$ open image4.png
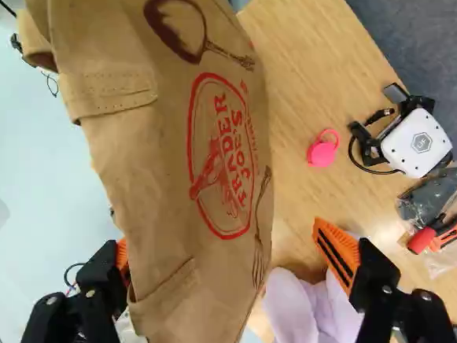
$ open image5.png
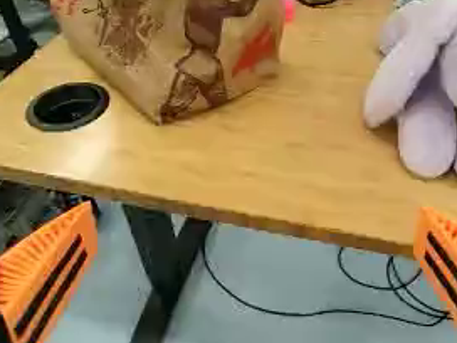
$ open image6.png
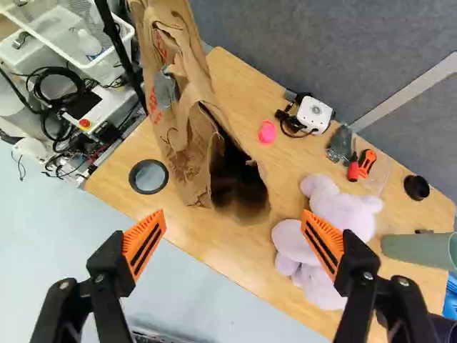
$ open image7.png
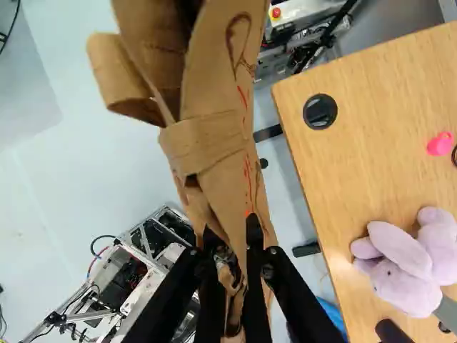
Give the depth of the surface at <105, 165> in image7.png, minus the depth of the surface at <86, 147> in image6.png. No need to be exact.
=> 0.46 meters
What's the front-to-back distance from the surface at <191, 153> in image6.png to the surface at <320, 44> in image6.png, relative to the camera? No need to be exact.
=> 0.13 meters
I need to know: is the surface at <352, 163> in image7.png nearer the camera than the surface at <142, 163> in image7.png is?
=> yep
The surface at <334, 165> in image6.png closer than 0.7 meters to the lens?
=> yep
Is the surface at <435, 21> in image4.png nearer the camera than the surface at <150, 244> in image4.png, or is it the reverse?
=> the surface at <150, 244> in image4.png
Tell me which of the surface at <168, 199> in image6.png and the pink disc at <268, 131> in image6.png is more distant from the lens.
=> the pink disc at <268, 131> in image6.png
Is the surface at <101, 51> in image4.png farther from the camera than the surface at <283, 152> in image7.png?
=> nope
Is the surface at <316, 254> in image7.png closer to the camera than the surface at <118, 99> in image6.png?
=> nope
